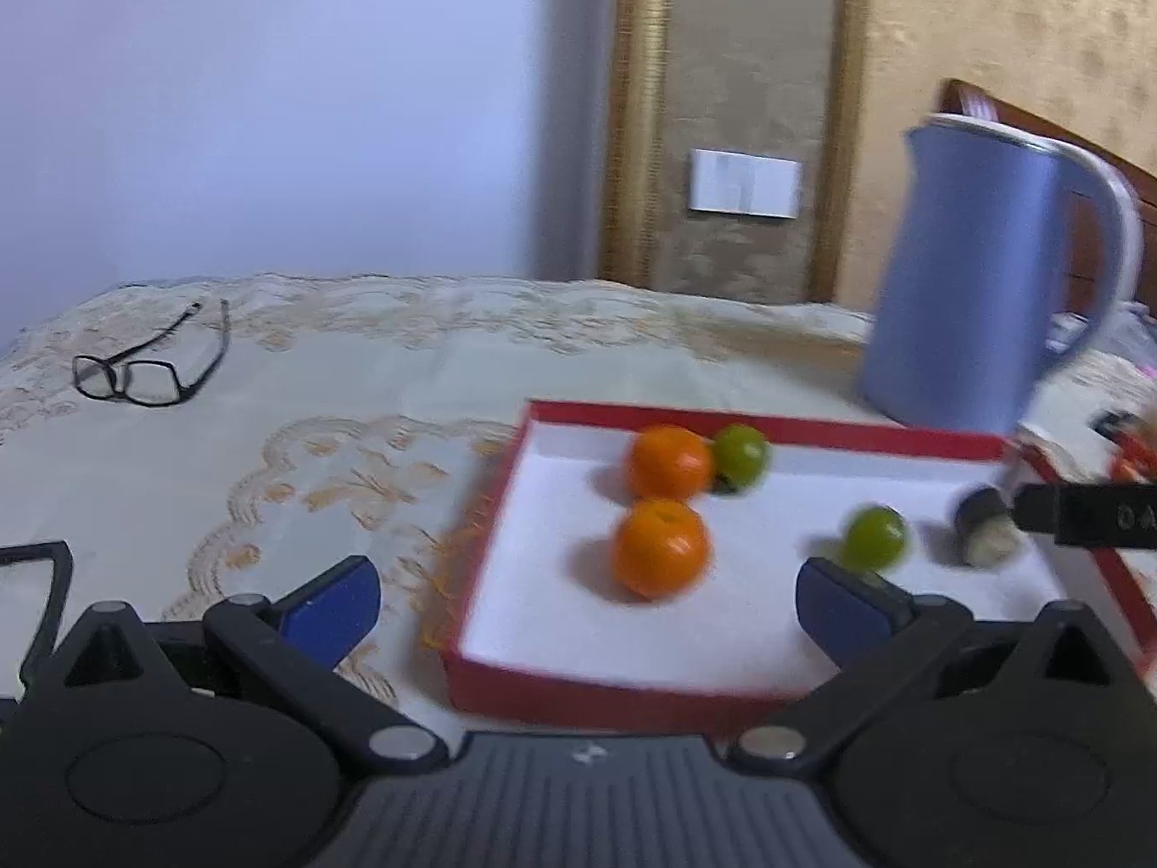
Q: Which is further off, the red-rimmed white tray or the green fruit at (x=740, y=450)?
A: It would be the green fruit.
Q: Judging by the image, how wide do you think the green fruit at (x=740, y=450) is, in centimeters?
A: I'd estimate 3.1 cm.
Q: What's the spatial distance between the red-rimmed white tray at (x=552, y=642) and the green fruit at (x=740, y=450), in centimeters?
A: 14.6 cm
